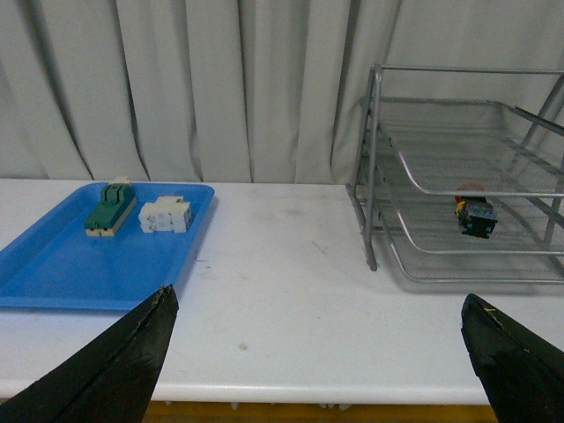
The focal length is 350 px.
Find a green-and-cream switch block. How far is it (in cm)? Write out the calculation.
Pixel: (110, 209)
Edges: (93, 236), (128, 182)
Span in pixels = √((128 - 93)² + (236 - 182)²) = 64 px
Real span ≈ 11.1 cm
Depth = focal length × real span / span in pixels = 350 × 11.1 / 64 = 60.7 cm
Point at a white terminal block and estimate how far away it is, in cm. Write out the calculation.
Pixel: (165, 217)
Edges: (139, 214), (191, 214)
Span in pixels = 191 - 139 = 52 px
Real span ≈ 8.2 cm
Depth = focal length × real span / span in pixels = 350 × 8.2 / 52 = 55.2 cm
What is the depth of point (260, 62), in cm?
59.8
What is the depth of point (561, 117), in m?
0.609
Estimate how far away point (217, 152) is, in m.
0.703
